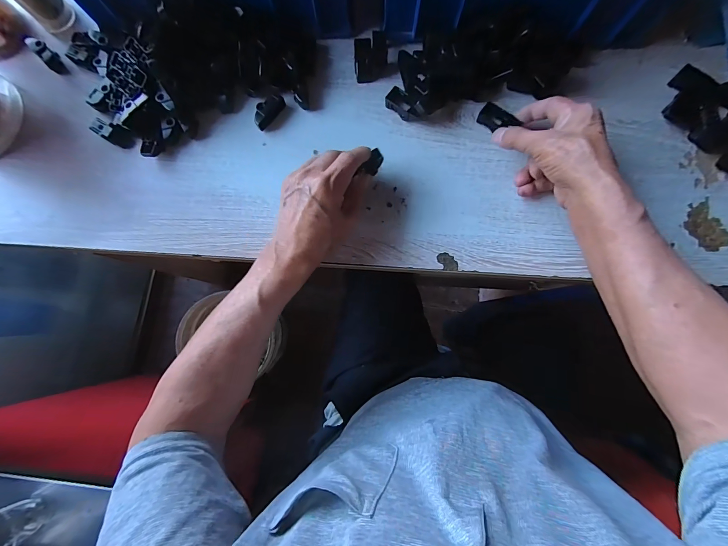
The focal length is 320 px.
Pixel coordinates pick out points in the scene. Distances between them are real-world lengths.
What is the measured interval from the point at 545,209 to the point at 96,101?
1.854ft

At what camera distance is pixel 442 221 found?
0.385 meters

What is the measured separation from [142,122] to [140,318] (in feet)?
3.009

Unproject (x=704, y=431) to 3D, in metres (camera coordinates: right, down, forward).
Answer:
(0.252, 0.117, 0.237)

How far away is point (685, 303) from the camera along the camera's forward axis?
0.821ft

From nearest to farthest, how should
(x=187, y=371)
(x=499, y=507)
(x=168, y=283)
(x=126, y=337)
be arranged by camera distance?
(x=499, y=507)
(x=187, y=371)
(x=168, y=283)
(x=126, y=337)

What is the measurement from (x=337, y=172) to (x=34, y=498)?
0.534m

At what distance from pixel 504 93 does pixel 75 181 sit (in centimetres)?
54.6

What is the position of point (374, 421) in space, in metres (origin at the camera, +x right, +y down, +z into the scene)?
(0.013, 0.181, 0.391)

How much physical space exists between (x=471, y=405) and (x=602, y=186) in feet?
0.829

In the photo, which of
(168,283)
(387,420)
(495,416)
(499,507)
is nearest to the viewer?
(499,507)

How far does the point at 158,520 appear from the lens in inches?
9.26

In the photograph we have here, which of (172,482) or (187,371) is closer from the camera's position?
(172,482)

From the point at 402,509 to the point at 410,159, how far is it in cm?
35.6

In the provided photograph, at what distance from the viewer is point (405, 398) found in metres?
0.411

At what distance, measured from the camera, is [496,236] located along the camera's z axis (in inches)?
14.97

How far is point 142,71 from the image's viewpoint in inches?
14.41

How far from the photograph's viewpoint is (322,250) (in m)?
0.334

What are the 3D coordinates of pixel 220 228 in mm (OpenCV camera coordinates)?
(-175, -54, 393)

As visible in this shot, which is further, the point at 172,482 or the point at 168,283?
the point at 168,283

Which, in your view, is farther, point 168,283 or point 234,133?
point 168,283

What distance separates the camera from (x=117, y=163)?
401mm

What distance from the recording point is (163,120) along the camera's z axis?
0.386m
